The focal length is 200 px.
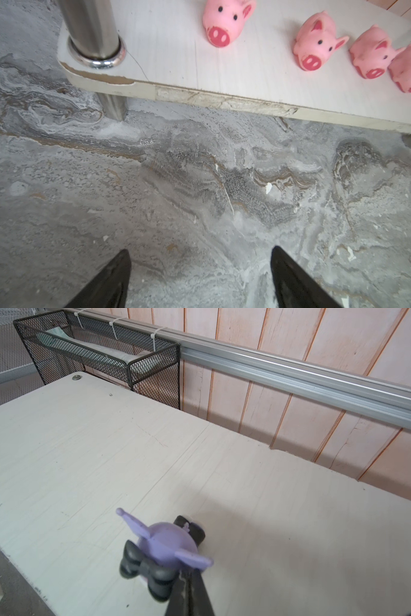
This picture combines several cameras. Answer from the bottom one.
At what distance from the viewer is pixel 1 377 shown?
18.49 inches

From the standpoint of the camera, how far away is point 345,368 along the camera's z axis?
11.11 inches

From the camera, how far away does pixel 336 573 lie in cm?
13.4

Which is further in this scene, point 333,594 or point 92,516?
point 92,516

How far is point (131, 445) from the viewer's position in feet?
0.663

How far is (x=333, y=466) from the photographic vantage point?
36.0 cm

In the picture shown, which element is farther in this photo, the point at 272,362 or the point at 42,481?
the point at 272,362

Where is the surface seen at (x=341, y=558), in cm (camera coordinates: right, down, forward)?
(9.0, 6.1, 14.1)

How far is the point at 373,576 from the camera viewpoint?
0.135 meters

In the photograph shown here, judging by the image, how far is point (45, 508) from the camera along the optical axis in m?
0.148

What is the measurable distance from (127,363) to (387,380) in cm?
32.7

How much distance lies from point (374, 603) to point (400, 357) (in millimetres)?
259

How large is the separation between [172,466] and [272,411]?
9.79 inches

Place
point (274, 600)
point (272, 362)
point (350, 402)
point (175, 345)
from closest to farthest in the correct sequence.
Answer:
point (274, 600)
point (350, 402)
point (272, 362)
point (175, 345)

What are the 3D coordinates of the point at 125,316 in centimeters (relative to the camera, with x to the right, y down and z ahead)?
(-16.9, -28.4, 41.6)

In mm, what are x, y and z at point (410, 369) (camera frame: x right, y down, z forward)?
(234, -99, 253)

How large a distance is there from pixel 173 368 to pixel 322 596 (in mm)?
340

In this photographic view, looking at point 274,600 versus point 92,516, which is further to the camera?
point 92,516

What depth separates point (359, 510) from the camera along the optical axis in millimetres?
168

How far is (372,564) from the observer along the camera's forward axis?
0.140m

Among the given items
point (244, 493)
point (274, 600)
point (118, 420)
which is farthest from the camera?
point (118, 420)

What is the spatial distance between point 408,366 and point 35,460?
1.356 ft

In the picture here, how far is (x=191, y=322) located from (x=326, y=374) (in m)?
0.235
